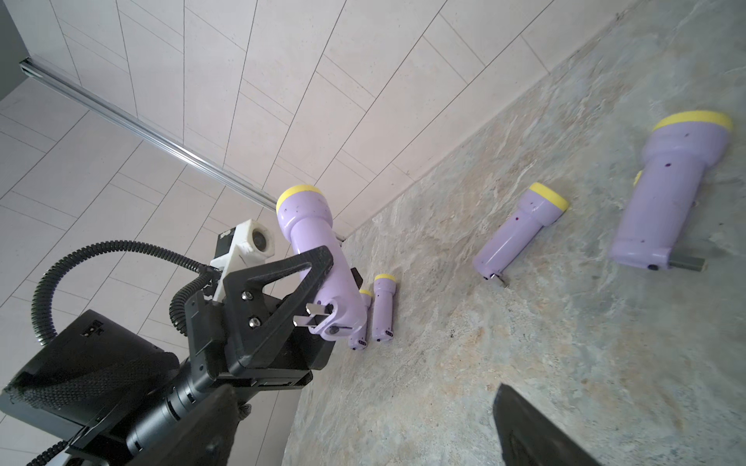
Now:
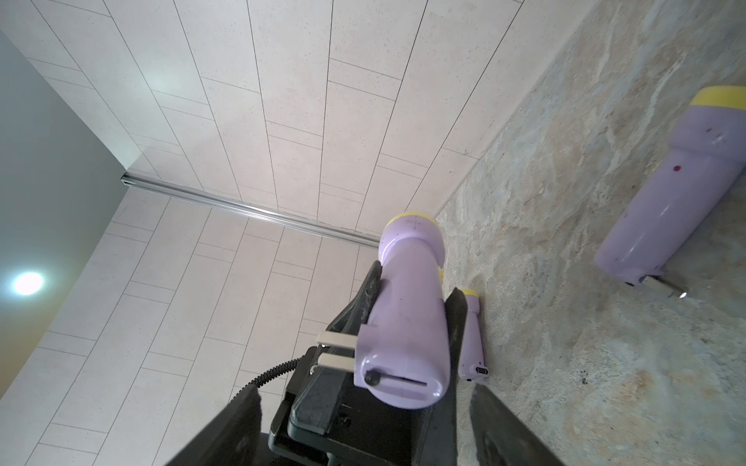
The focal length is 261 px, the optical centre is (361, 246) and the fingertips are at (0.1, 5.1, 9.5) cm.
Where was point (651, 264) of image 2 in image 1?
[497, 268]
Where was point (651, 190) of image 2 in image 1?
[505, 227]
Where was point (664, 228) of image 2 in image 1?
[506, 249]
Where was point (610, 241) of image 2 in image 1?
[482, 252]
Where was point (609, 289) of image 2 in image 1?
[476, 282]
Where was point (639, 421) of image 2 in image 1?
[473, 354]
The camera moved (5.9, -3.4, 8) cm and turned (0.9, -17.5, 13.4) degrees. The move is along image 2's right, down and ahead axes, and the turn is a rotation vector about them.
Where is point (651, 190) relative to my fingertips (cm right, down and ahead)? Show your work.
Match in image 1: (505, 227)
Lens distortion: small
Corrected for the turn = (505, 227) rotated by (-0.9, 17.5, -13.4) degrees = (622, 174)
Parallax in x = 622 − 651 = -29 px
Pixels from centre = 622 − 361 = 261 px
Depth = (focal length × move right − pixels from centre × move ahead) / parallax = (261 × 5.9 − 261 × 8) / (-29) = (1539.9 − 2088) / (-29) = -548.1 / (-29) = 18.9 cm
Right of the camera ≈ 21.0 cm
Down from the camera ≈ -3.9 cm
From the fingertips = (right, down, depth) − fingertips = (21.0, -3.9, 18.9) − (0.1, 5.1, 9.5) = (20.9, -9.0, 9.4) cm
Would closing now pinch that exact spot? no
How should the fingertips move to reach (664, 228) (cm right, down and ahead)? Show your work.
Match in image 1: (506, 249)
Lens distortion: small
Corrected for the turn = (506, 249) rotated by (-0.9, 17.5, -13.4) degrees = (631, 201)
Parallax in x = 631 − 664 = -33 px
Pixels from centre = 631 − 361 = 270 px
Depth = (focal length × move right − pixels from centre × move ahead) / parallax = (261 × 5.9 − 270 × 8) / (-33) = (1539.9 − 2160) / (-33) = -620.1 / (-33) = 18.8 cm
Right of the camera = (x − centre x) × depth / focal length = (664 − 361) × 18.8 / 261 = 21.8 cm
Down from the camera = (y − centre y) × depth / focal length = (228 − 246) × 18.8 / 261 = -1.3 cm
From the fingertips = (right, down, depth) − fingertips = (21.8, -1.3, 18.8) − (0.1, 5.1, 9.5) = (21.7, -6.4, 9.3) cm
Would closing now pinch that exact spot? no
